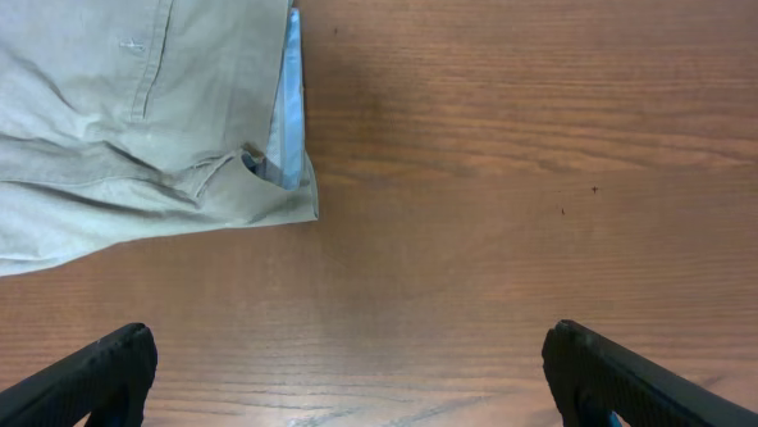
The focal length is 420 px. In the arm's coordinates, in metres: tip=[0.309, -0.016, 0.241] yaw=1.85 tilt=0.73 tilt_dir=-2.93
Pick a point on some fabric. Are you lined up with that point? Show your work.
Fabric: at (108, 132)
Going straight down, the gripper lands at: (331, 321)
Offset right in the picture ~ -0.189 m
Offset up in the picture ~ 0.149 m
Picture right, in the arm's axes = (cos(yaw), sin(yaw)) = (cos(1.85), sin(1.85)) = (-0.276, 0.961)
Picture up, in the arm's axes = (-sin(yaw), cos(yaw)) = (-0.961, -0.276)
Move = offset right * picture right + offset up * picture up = -0.189 * (-0.276, 0.961) + 0.149 * (-0.961, -0.276) = (-0.091, -0.223) m
Goal = tip + move = (0.309, -0.016) + (-0.091, -0.223) = (0.218, -0.239) m
Length of the move = sqrt((-0.091)**2 + (-0.223)**2) = 0.241 m
Lined up (within 0.02 m)? 0.241 >= 0.02, so no
